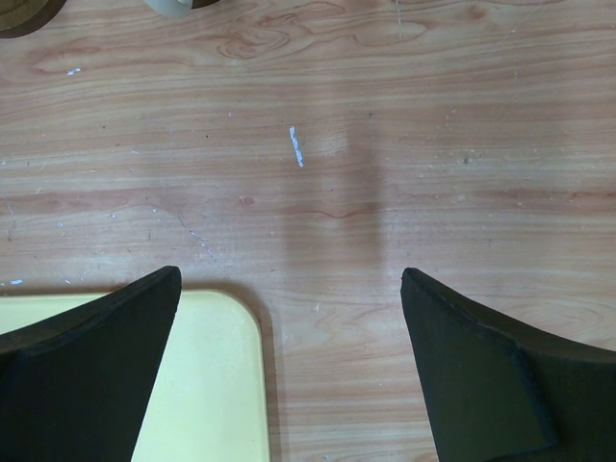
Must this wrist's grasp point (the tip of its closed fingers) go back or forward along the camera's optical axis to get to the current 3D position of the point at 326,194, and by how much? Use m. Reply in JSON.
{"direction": "forward", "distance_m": 0.094}

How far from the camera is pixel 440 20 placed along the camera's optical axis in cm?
22.7

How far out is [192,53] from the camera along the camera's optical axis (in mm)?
239

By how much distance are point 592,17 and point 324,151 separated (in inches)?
6.98

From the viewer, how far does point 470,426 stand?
9.0 cm

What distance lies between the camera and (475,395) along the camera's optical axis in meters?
0.087

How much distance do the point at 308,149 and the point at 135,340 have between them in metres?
0.163

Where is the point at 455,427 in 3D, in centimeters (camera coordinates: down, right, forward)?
(5.3, 4.0, 9.8)

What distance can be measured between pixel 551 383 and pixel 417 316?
0.070 meters

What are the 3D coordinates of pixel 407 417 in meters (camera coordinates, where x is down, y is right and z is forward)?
(0.129, 0.070, 0.254)

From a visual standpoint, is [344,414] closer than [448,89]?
No

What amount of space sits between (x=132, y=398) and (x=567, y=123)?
27.0 centimetres

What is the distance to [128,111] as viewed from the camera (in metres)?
0.246

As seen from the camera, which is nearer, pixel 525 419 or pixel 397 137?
pixel 525 419

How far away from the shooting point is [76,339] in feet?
0.270

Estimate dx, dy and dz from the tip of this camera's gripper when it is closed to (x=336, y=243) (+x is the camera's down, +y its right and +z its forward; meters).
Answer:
(-0.009, 0.027, 0.097)

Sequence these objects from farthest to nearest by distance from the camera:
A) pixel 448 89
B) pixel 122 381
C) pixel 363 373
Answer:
1. pixel 363 373
2. pixel 448 89
3. pixel 122 381

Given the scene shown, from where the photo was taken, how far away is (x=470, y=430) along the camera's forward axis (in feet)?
0.295

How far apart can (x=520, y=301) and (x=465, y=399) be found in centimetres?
18.0

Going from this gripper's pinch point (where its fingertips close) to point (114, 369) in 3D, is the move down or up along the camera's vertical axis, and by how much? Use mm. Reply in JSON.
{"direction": "down", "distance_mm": 18}

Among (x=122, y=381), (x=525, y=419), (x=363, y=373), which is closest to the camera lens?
(x=525, y=419)

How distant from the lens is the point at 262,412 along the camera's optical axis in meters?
0.254

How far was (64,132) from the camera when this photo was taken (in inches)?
9.84

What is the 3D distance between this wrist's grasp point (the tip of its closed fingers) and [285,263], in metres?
0.100

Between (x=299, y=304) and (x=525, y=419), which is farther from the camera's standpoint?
(x=299, y=304)

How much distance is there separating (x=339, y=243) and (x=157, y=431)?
0.187m

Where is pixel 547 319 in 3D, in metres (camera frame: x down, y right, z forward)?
(0.059, 0.158, 0.241)
